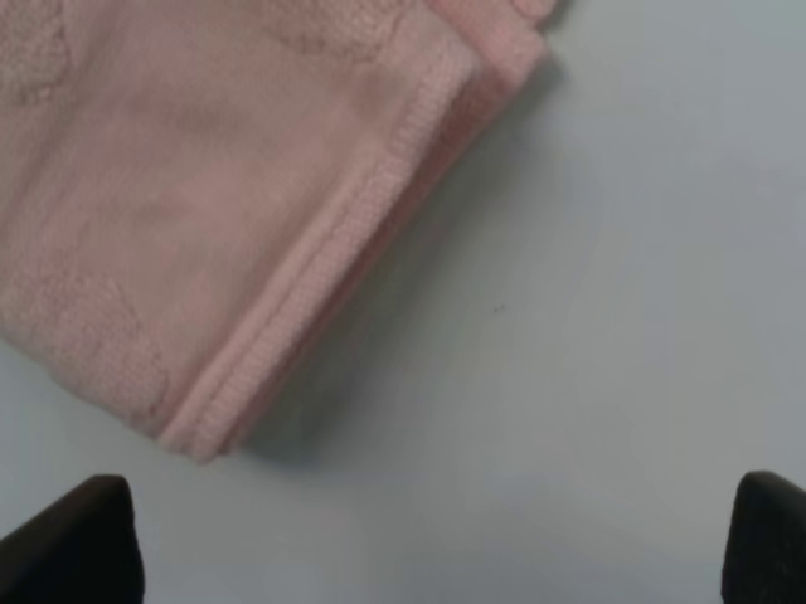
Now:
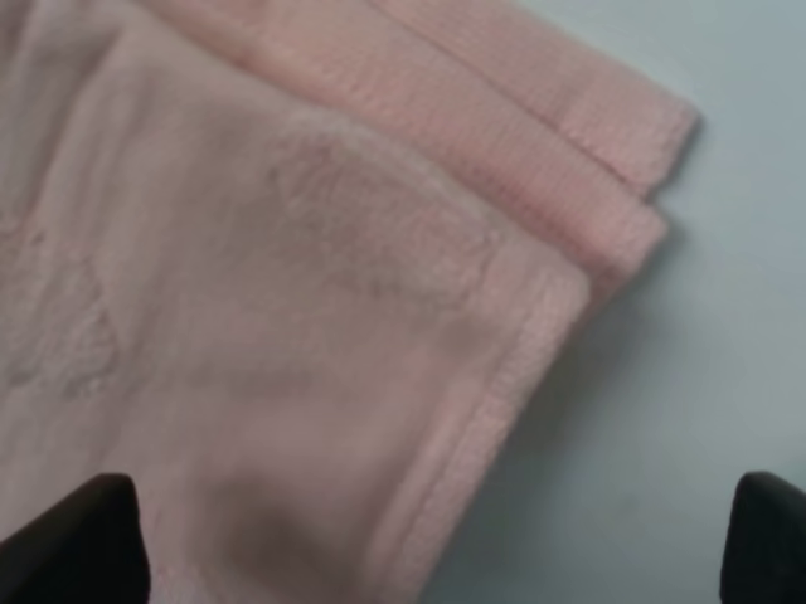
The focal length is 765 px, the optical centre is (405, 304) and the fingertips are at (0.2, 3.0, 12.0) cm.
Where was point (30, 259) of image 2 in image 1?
out of view
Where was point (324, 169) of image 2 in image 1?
out of view
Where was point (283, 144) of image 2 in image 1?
out of view
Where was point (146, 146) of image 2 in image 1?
out of view
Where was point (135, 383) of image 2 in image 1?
[80, 98]
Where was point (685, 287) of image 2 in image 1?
[562, 124]
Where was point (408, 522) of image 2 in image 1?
[308, 259]
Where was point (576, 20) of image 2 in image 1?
out of view
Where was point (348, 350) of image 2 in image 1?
[273, 98]
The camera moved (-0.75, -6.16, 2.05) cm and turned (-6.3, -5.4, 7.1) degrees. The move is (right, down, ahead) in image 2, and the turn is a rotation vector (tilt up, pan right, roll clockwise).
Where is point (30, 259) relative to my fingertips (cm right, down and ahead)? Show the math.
Same point in image 1: out of view, so can't triangulate
Estimated depth ≈ 13.0 cm
Right of the camera = (x − centre x) × depth / focal length = (30 − 405) × 13.0 / 765 = -6.4 cm
Down from the camera = (y − centre y) × depth / focal length = (259 − 304) × 13.0 / 765 = -0.8 cm
Offset = (right, down, depth) − fingertips = (-6.4, -0.8, 13.0) − (0.2, 3.0, 12.0) = (-6.6, -3.8, 1.0) cm
Between the fingers? no
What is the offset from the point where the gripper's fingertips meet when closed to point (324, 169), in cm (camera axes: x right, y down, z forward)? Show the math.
Same point in image 1: out of view, so can't triangulate
Estimated depth ≈ 11.6 cm
Right of the camera = (x − centre x) × depth / focal length = (324 − 405) × 11.6 / 765 = -1.2 cm
Down from the camera = (y − centre y) × depth / focal length = (169 − 304) × 11.6 / 765 = -2.0 cm
Offset = (right, down, depth) − fingertips = (-1.2, -2.0, 11.6) − (0.2, 3.0, 12.0) = (-1.4, -5.0, -0.4) cm
Between the fingers? no
